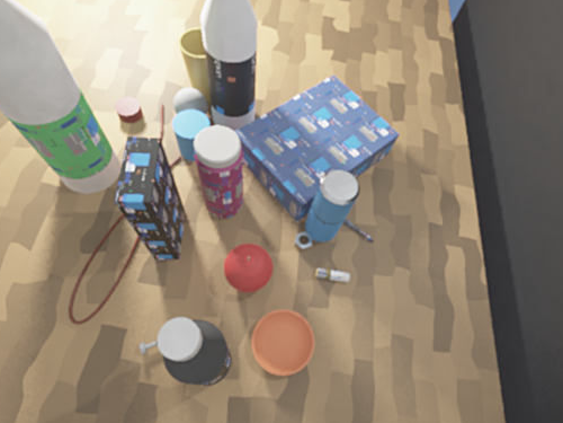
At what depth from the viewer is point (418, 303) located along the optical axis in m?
0.524

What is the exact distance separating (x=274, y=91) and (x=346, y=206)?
13.72 inches

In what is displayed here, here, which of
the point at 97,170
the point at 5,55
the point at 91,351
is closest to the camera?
the point at 5,55

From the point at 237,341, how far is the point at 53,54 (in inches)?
15.61

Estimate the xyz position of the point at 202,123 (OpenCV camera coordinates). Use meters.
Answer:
(-0.124, -0.138, 0.568)

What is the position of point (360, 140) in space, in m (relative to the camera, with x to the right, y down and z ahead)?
(0.134, -0.118, 0.585)

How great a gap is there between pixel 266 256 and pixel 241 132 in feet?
0.693

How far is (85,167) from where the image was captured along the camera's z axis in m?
0.509

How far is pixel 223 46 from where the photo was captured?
48.8 cm

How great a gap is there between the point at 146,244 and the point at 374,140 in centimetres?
39.0

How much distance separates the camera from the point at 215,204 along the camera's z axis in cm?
51.8

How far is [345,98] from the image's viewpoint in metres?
0.625

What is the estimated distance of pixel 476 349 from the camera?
499 millimetres

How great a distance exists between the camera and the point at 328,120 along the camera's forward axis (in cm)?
59.8

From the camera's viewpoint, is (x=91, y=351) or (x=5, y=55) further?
(x=91, y=351)

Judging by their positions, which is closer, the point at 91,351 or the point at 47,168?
the point at 91,351

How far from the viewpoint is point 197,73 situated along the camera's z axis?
0.605 meters

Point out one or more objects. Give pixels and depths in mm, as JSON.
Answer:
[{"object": "box", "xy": [151, 197], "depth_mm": 372}, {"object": "can", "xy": [331, 204], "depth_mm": 448}, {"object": "cap", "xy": [128, 109], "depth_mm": 617}]
